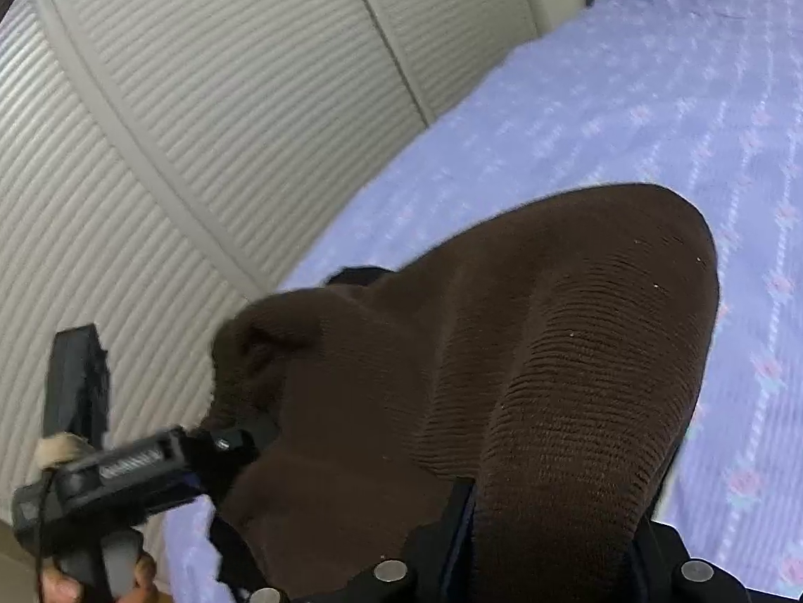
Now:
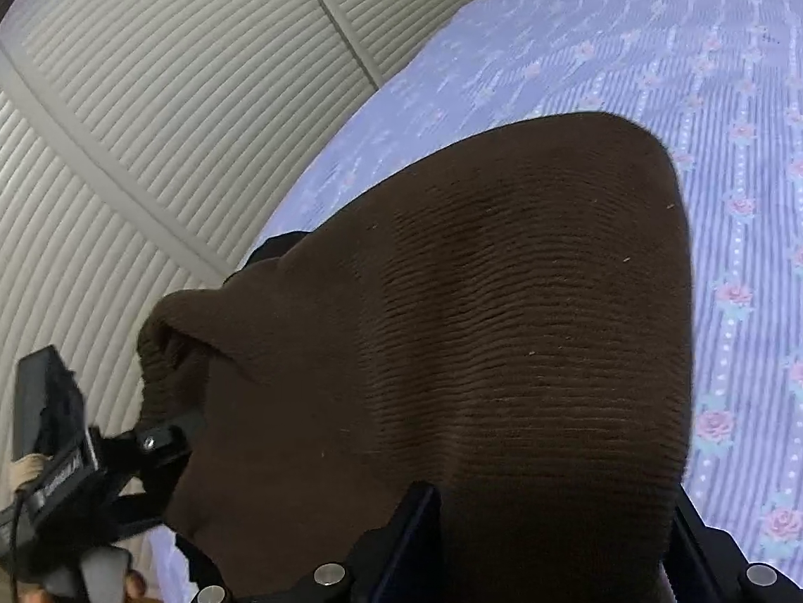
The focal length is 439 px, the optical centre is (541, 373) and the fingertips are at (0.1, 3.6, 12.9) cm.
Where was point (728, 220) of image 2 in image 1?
[768, 300]
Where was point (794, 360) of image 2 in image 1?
out of view
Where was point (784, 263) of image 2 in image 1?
out of view
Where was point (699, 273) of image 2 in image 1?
[739, 346]
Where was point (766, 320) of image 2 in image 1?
[794, 393]
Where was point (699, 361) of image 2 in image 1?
[736, 426]
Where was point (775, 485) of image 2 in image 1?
[792, 537]
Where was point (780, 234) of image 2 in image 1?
out of view
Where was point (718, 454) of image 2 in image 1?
[746, 509]
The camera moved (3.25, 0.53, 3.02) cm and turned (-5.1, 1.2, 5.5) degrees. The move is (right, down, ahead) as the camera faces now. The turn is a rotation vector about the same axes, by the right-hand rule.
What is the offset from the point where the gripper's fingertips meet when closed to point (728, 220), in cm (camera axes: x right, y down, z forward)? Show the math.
Same point in image 1: (768, 300)
Lens distortion: too large to triangulate
Depth by eye ~ 27.3 cm
Right of the camera ~ 13.0 cm
Down from the camera ~ -10.7 cm
From the fingertips = (right, down, depth) - fingertips = (13.0, -10.7, 27.3) - (0.1, 3.6, 12.9) = (12.9, -14.3, 14.4) cm
Between the fingers? no
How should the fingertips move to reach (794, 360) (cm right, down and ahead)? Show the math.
Same point in image 1: out of view, so can't triangulate
Depth by eye ~ 22.2 cm
Right of the camera ~ 14.6 cm
Down from the camera ~ -0.8 cm
From the fingertips = (right, down, depth) - fingertips = (14.6, -0.8, 22.2) - (0.1, 3.6, 12.9) = (14.5, -4.4, 9.3) cm
Between the fingers? no
